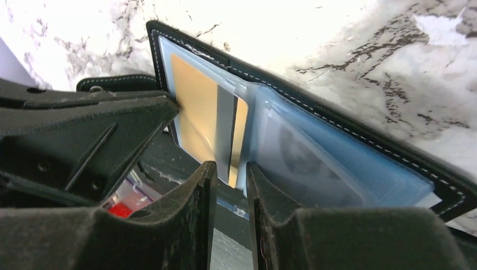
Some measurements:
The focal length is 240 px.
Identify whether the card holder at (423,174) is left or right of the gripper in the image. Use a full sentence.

The card holder at (423,174) is positioned to the gripper's right.

